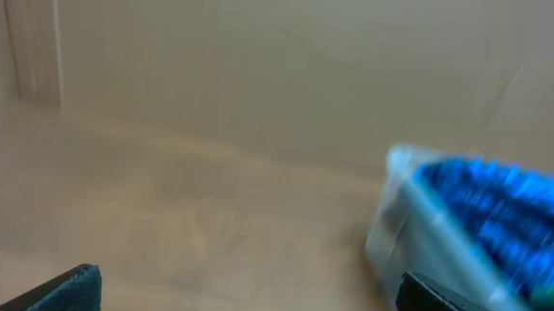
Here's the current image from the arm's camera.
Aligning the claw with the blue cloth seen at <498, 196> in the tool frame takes 229 mm to the right and 71 mm down.
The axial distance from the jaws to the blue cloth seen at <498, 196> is 174 mm.
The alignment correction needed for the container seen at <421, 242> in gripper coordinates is 162 mm to the right and 113 mm down.
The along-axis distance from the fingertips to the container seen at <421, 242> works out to 160 mm.
